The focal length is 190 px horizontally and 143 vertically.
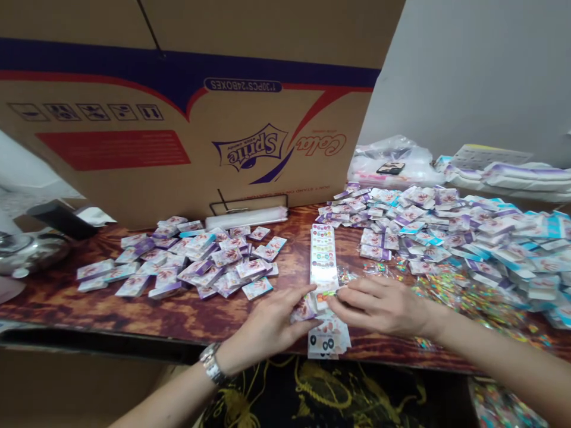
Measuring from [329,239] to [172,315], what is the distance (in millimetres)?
412

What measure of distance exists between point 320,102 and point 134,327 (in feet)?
2.414

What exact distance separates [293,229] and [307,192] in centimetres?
17.6

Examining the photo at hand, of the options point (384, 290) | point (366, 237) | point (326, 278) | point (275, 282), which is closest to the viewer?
point (384, 290)

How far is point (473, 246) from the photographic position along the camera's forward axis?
447 millimetres

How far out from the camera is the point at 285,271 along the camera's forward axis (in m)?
0.479

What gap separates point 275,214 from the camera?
0.613m

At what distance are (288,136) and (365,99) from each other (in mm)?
214

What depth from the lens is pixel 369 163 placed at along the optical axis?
27.06 inches

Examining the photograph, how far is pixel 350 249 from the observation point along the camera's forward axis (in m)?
0.533

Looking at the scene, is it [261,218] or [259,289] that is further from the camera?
[261,218]

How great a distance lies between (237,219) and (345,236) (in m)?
0.347

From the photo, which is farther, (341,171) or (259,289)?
(341,171)

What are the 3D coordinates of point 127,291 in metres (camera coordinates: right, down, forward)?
(-0.347, 0.229, 0.451)

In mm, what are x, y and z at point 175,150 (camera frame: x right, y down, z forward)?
(-228, -176, 420)

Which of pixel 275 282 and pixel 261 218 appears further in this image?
pixel 261 218

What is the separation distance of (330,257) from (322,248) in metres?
0.037

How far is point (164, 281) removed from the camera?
0.455 m

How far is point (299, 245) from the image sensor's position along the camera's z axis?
54.8 cm

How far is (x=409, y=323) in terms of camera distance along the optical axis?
19.1cm

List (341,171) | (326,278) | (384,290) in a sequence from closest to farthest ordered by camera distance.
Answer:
(384,290) → (326,278) → (341,171)

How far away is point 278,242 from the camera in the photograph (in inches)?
21.24

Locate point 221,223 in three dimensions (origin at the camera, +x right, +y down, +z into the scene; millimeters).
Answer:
(-190, 39, 586)
